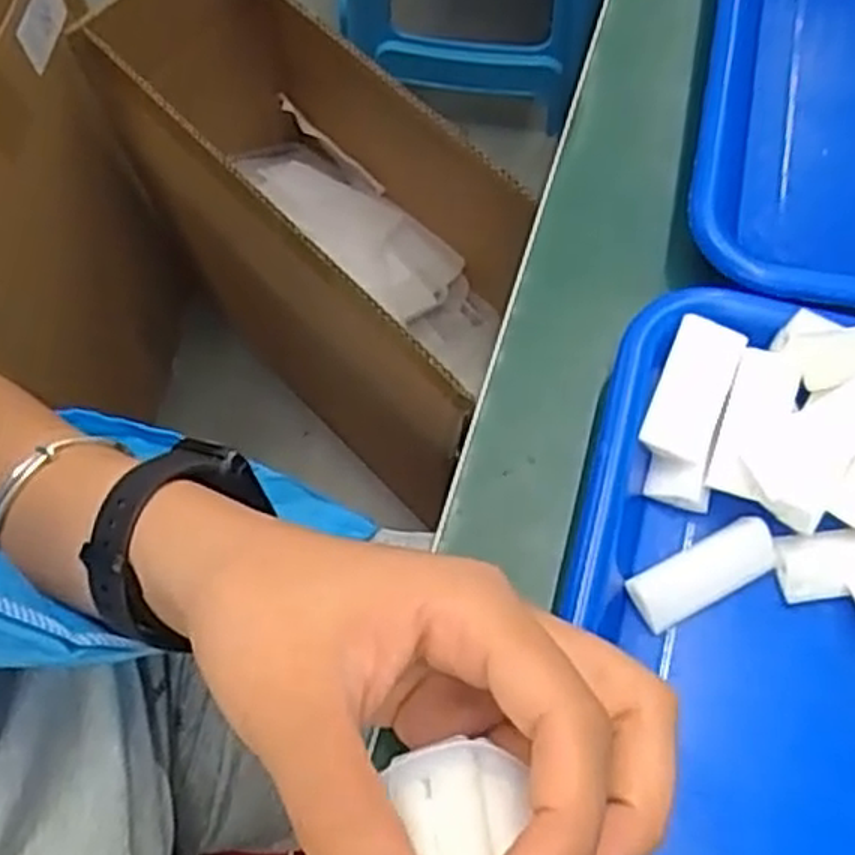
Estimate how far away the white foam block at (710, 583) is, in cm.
29.5
